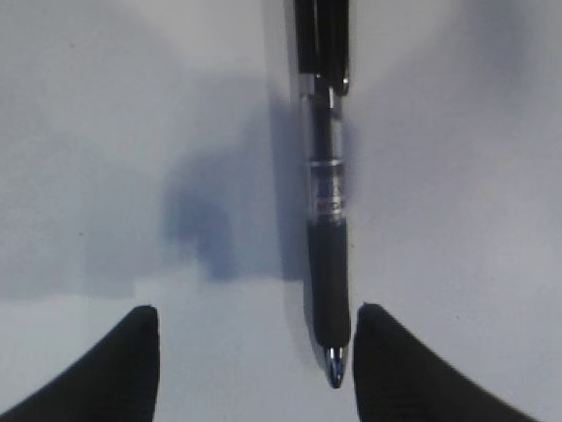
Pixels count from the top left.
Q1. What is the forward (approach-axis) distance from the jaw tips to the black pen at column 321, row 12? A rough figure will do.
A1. That'd be 35 mm.

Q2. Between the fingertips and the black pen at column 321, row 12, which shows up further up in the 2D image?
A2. The black pen at column 321, row 12 is further up in the 2D image.

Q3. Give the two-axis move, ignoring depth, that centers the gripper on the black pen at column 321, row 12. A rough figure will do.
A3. Move 16 mm to the right and 76 mm up.

